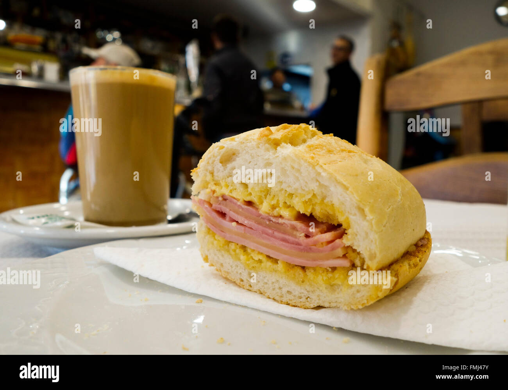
Can you estimate how wide the sandwich actually is?
roughly 7.1 centimeters

From the image, estimate how long the glass of coffee really is.
Best guess, 8.8 centimeters.

how long is the thing, the sandwich
Looks like 9.9 centimeters.

